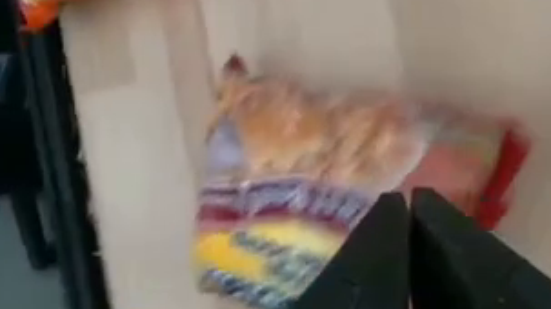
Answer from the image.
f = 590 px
1. how far away is the surface at [195, 71] from the camera in this shot
In inches, please.
11.6 in
2. Of the red packet located at [350, 184] and the surface at [82, 62], which has the smaller depth?
the red packet located at [350, 184]
3. What depth would a depth sensor at the camera report for the surface at [182, 109] in inches?
11.9 in
4. How far into the scene is the surface at [295, 33], counting from the camera in inches?
10.5 in
